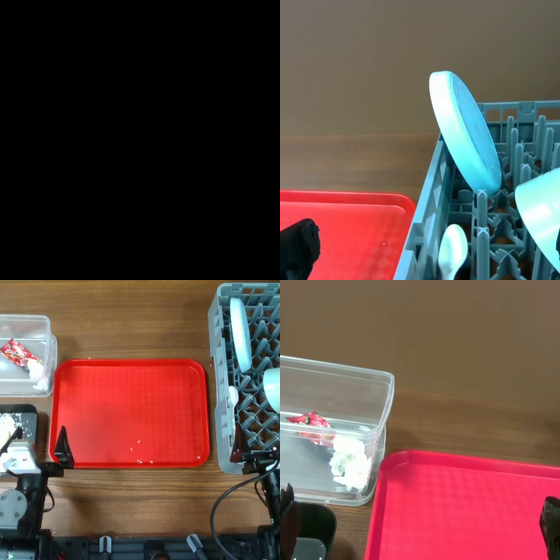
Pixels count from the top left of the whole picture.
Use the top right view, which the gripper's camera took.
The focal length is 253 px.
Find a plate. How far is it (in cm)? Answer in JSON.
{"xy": [463, 133], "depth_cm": 26.6}
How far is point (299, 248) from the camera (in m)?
0.082
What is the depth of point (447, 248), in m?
0.261
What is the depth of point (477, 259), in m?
0.225
